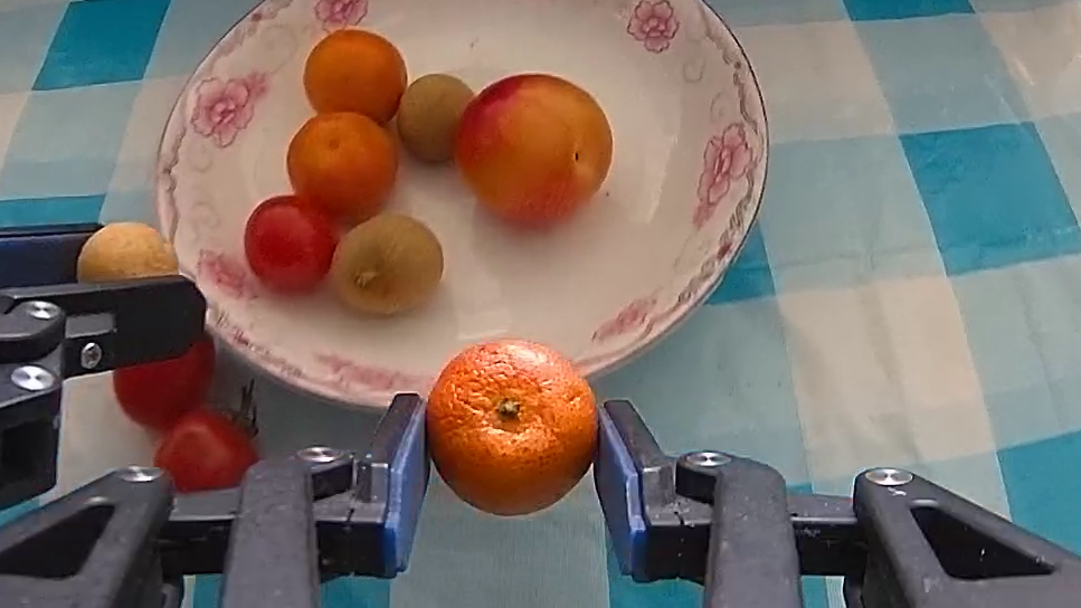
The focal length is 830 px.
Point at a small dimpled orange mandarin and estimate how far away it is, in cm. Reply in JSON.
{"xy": [353, 70], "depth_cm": 25.3}
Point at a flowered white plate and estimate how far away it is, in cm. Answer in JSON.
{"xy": [477, 5], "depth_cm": 29.4}
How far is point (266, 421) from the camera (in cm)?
22.8
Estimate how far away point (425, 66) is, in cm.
28.8
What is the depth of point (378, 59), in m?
0.25
